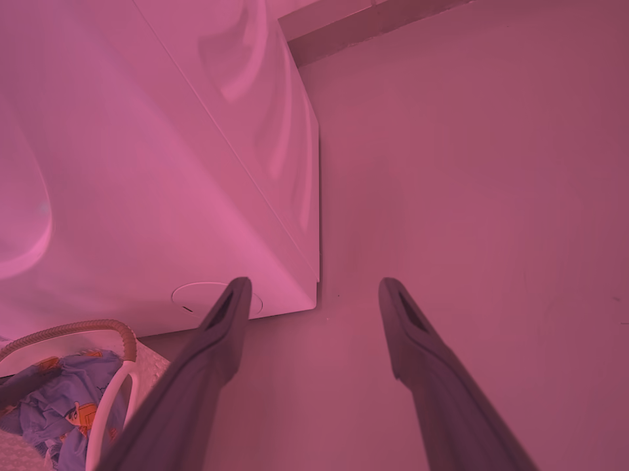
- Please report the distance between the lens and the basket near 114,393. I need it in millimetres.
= 274
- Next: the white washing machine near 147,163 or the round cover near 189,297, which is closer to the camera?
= white washing machine
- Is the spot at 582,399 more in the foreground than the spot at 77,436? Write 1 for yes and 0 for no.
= 1
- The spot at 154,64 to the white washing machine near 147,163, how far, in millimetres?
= 63
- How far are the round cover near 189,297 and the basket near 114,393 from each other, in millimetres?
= 125
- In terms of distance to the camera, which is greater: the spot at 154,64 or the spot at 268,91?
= spot at 268,91
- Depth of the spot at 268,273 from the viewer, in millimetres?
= 332
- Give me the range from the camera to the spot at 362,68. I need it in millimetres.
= 709
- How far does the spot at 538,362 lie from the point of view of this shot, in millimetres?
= 301
